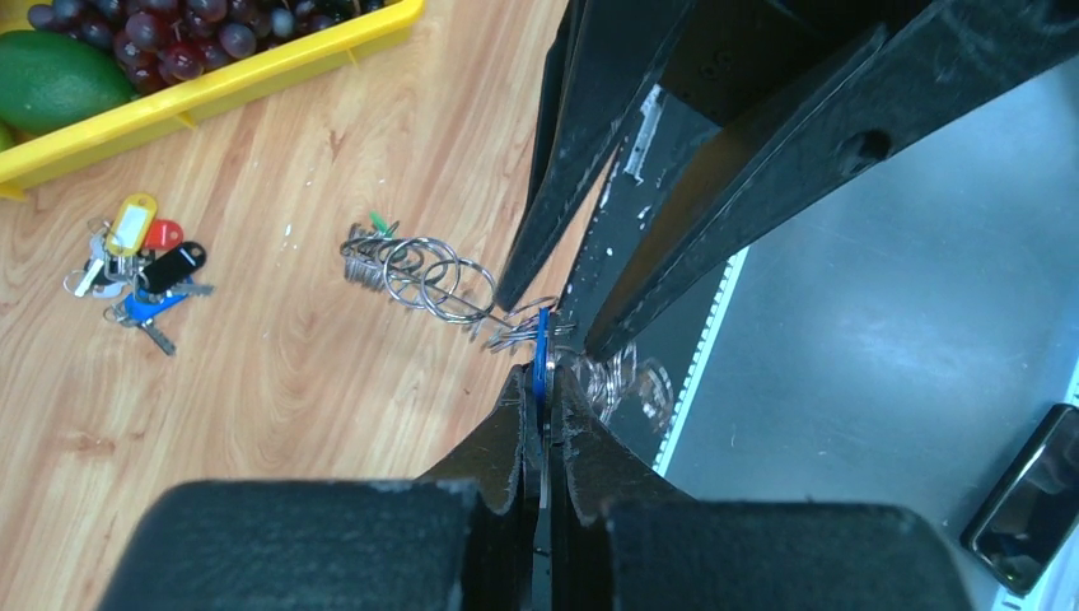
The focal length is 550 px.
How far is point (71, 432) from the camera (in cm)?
39.4
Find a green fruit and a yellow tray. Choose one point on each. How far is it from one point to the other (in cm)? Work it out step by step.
Green fruit: at (65, 83), depth ≈ 33.5 cm
Yellow tray: at (169, 111), depth ≈ 34.6 cm
Gap in the image plane ≈ 5.8 cm
Depth gap = 34.6 − 33.5 = 1.1 cm
Straight-line distance = √(gap in the image plane² + depth gap²) = √(5.8² + 1.1²) = 5.9 cm
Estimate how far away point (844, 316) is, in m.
0.469
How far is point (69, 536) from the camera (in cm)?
39.4
